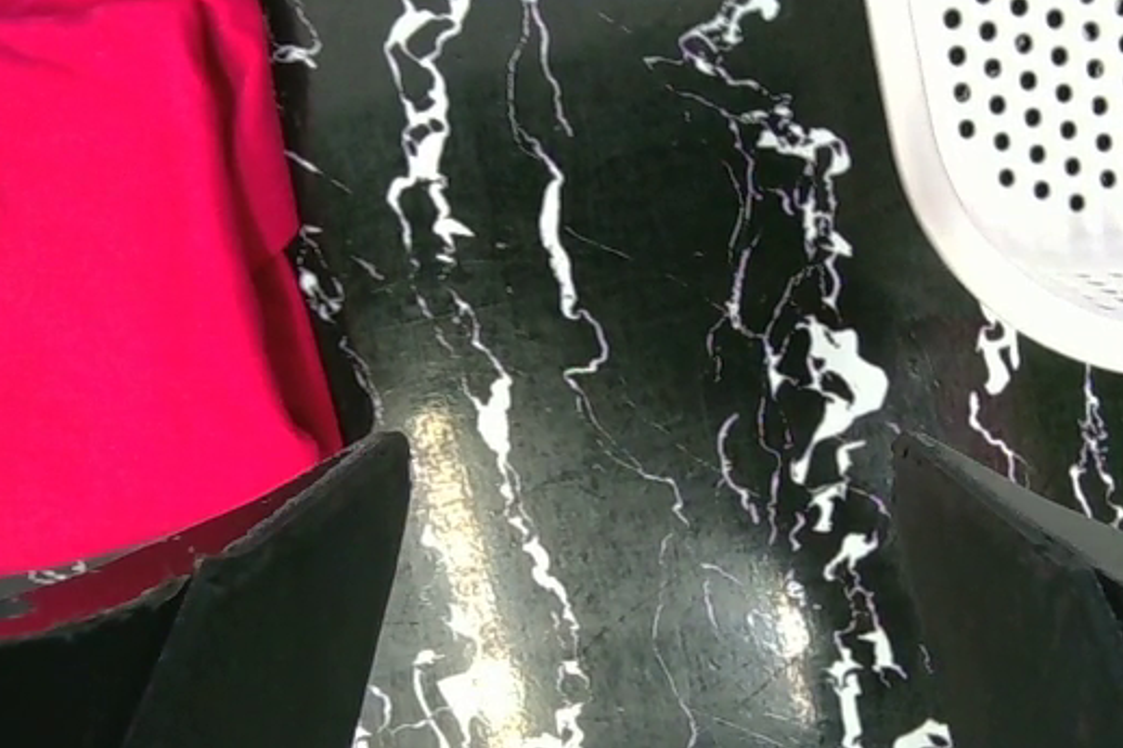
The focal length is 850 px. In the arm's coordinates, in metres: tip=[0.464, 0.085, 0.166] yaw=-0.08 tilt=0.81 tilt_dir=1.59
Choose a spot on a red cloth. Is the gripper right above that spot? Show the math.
Red cloth: pixel (139, 384)
Going straight down, the gripper lands at: (692, 373)
Error right in the picture ≈ -0.183 m
Error up in the picture ≈ -0.001 m
Picture right, in the arm's axes = (cos(yaw), sin(yaw)) = (cos(-0.08), sin(-0.08)) = (0.997, -0.080)
Picture up, in the arm's axes = (-sin(yaw), cos(yaw)) = (0.080, 0.997)
Move = error right × picture right + error up × picture up = -0.183 × (0.997, -0.080) + (-0.001) × (0.080, 0.997) = (-0.183, 0.014) m
Target = tip + move = (0.464, 0.085) + (-0.183, 0.014) = (0.281, 0.099) m
Distance to move = √((-0.183)² + 0.014²) = 0.184 m
Lined up (within 0.02 m)? 0.184 ≥ 0.02, so no
